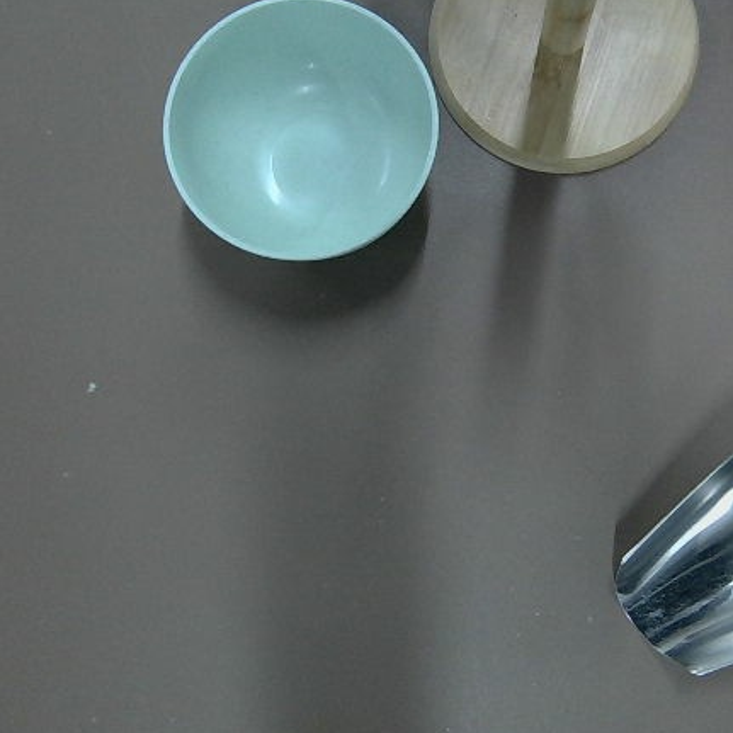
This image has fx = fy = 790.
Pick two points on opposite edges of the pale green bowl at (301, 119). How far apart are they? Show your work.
True size ≈ 13.4 cm
Edges: (164, 127), (437, 127)
Size in the image = 437 − 164 = 273 px
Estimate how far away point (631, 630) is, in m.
0.415
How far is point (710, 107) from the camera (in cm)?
44.2
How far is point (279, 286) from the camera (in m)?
0.433
